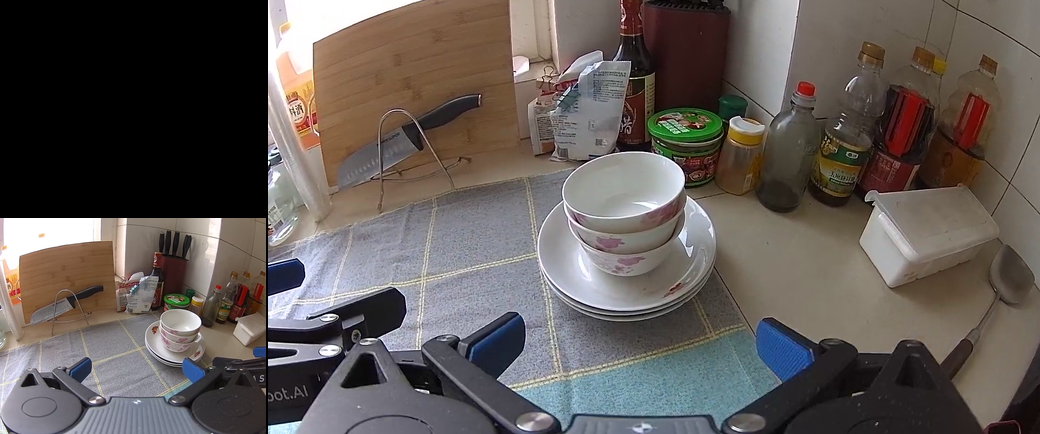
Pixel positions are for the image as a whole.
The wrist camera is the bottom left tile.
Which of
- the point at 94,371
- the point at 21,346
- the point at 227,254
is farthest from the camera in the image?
the point at 227,254

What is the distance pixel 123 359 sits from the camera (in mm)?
383

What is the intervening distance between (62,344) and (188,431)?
17.75 inches

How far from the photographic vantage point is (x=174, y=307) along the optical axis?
0.511 metres

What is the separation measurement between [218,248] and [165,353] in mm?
430

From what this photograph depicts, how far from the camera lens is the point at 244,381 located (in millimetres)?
63

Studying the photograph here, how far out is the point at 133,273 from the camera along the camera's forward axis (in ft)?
1.942

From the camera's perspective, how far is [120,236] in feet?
1.688

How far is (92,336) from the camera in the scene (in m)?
0.453

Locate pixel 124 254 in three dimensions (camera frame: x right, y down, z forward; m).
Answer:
(-0.039, -0.302, 0.537)

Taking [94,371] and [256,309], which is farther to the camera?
[256,309]

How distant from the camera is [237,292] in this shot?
483mm

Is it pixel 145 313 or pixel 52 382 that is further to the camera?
pixel 145 313

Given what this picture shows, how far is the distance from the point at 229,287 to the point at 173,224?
0.394 meters

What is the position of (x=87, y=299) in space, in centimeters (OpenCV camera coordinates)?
(-15.9, -9.0, 46.3)

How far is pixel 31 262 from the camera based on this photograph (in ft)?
1.166

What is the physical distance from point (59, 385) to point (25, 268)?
0.488 m

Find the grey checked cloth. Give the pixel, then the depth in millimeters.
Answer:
[63, 349], 393 millimeters
